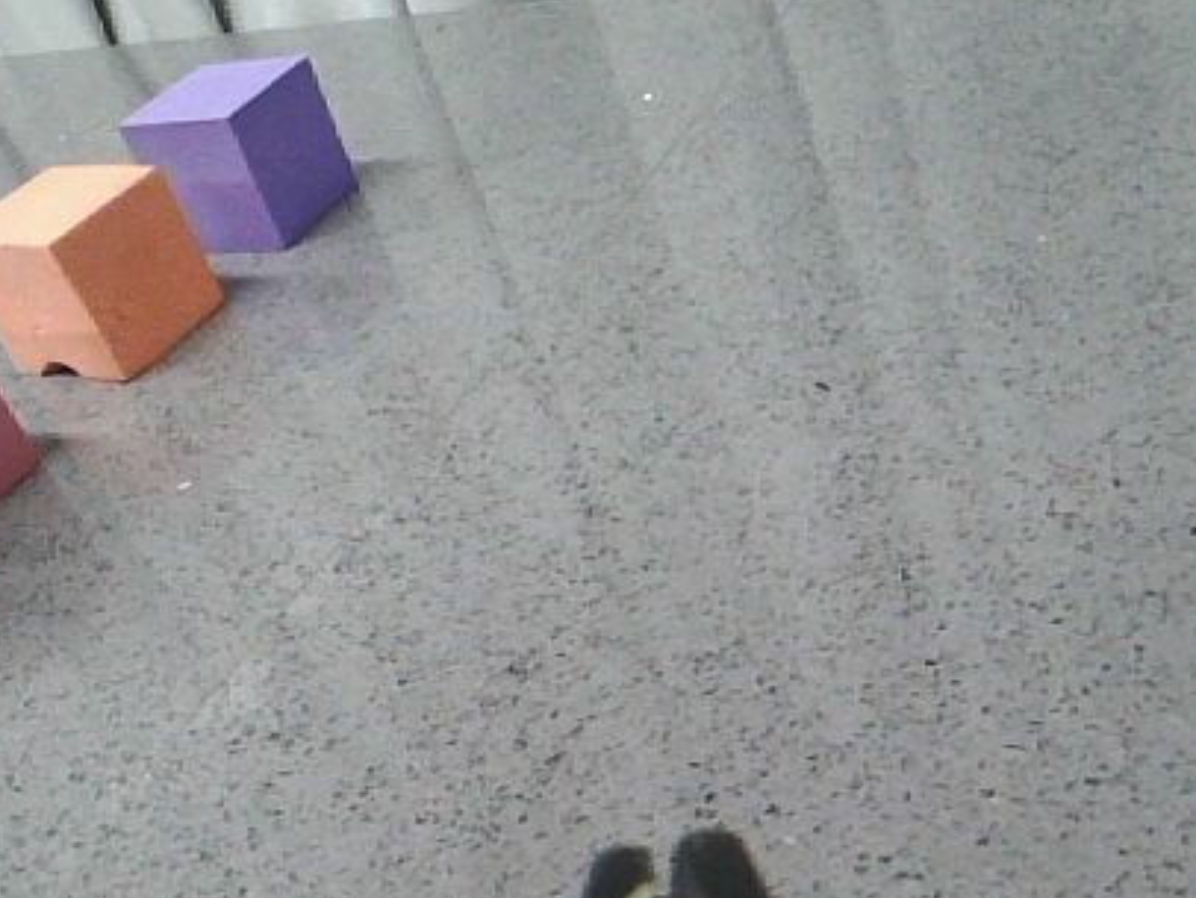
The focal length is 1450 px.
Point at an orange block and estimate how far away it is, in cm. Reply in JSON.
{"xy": [86, 266], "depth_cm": 51.9}
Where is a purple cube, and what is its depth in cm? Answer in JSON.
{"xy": [243, 133], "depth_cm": 57.5}
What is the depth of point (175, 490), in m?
0.473
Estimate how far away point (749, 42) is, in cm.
65.7
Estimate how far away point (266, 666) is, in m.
0.389
